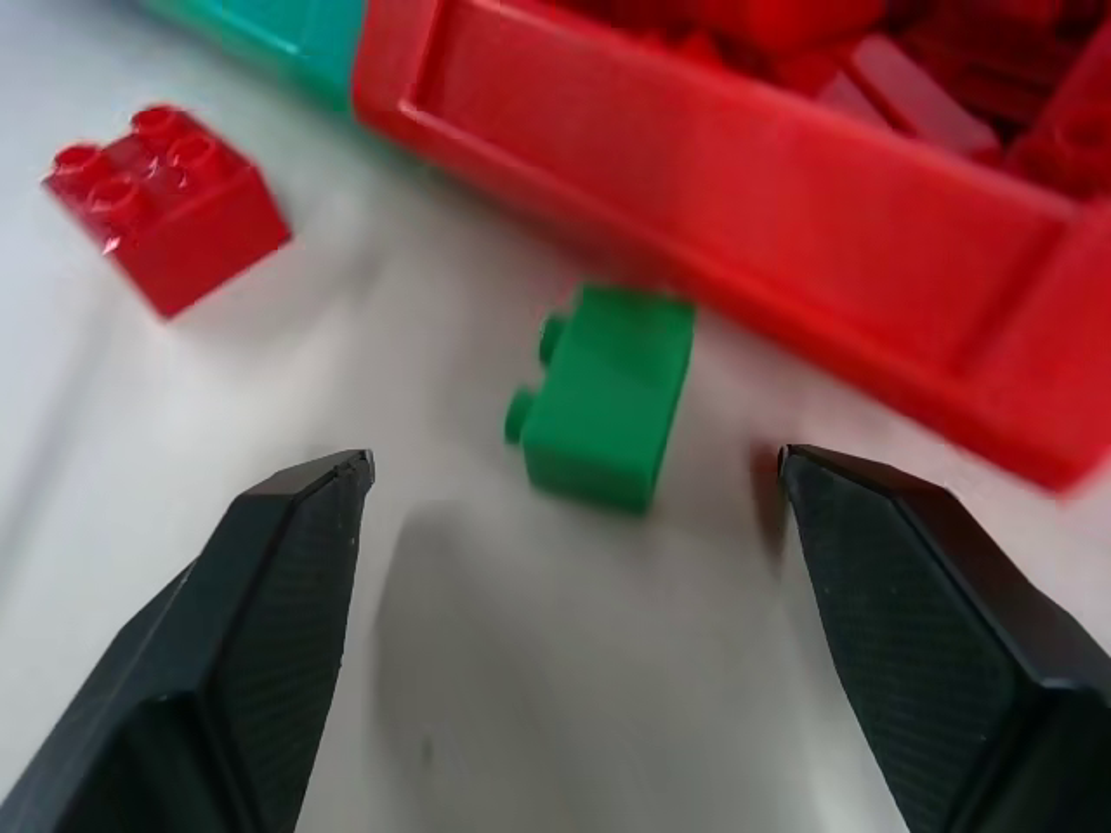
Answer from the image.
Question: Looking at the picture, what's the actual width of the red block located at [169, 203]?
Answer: 2.9 cm

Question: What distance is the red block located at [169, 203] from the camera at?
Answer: 12.2 cm

